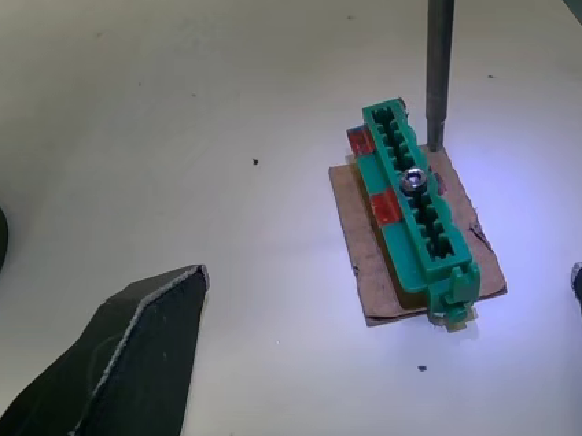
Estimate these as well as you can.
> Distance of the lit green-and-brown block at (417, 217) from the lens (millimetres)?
98 mm
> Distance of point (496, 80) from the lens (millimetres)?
136 mm
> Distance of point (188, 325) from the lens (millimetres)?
100 mm
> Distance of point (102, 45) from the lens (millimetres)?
175 mm
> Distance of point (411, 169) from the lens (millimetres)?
101 mm
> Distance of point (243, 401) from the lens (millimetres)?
97 mm
